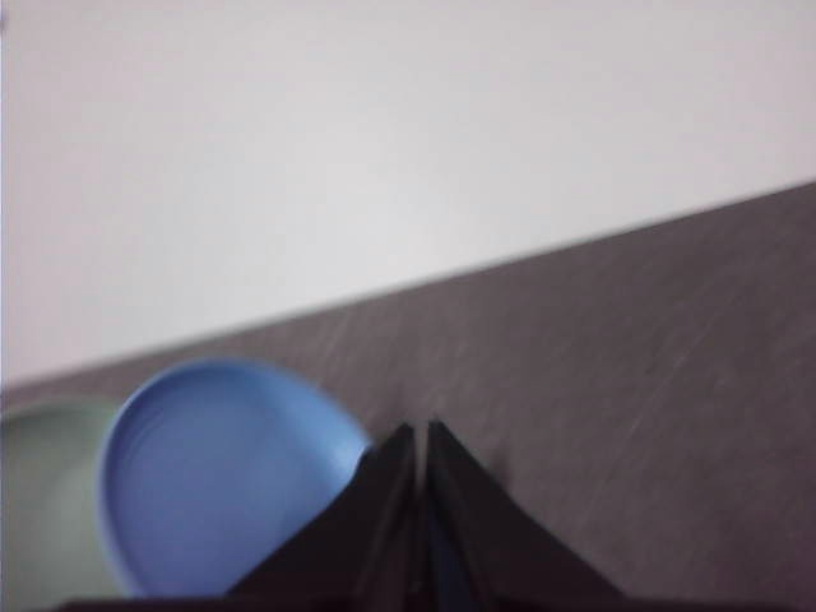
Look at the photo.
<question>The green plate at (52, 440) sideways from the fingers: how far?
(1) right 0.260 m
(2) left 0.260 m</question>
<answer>2</answer>
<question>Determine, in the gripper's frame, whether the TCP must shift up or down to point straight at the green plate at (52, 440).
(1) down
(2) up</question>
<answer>1</answer>
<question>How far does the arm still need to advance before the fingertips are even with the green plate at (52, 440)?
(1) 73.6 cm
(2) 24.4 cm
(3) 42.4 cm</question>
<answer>2</answer>
